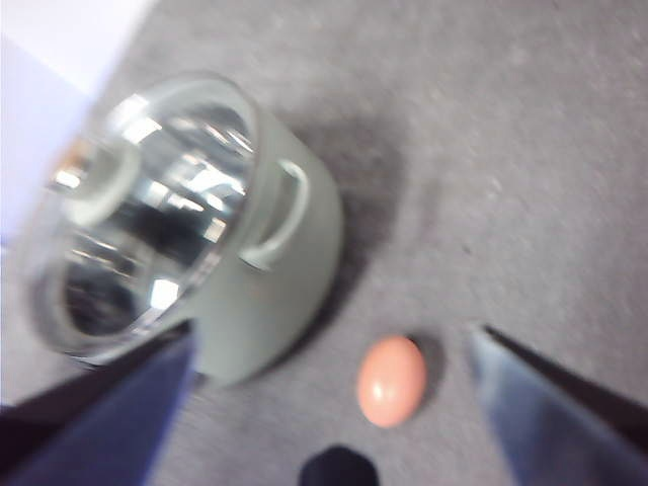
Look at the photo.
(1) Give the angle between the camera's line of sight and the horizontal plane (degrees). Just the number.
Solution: 48
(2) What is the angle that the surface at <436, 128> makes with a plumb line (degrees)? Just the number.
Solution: 90
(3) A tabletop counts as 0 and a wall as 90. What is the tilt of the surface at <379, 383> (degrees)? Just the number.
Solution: 8
